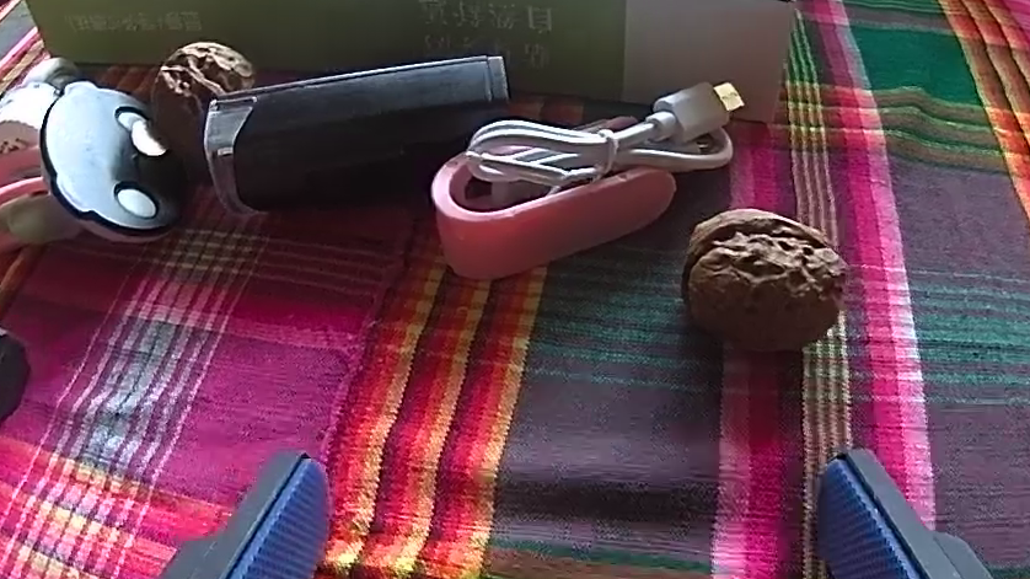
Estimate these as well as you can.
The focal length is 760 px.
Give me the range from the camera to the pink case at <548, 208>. 14 cm from the camera.
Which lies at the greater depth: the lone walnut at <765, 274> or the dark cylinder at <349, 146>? The dark cylinder is further away.
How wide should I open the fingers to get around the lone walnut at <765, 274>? Around 3 cm across.
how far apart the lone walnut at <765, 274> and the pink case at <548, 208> Straight line: 4 cm.
